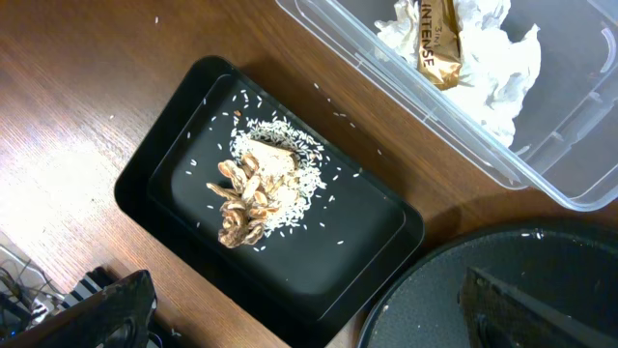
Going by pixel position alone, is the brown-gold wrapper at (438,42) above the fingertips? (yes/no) yes
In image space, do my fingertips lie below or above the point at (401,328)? above
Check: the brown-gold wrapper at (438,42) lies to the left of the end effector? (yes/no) no
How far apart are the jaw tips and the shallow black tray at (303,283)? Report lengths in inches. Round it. 10 in
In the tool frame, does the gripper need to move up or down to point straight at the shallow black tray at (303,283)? down
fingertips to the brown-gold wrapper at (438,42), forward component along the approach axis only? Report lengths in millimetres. 227 mm
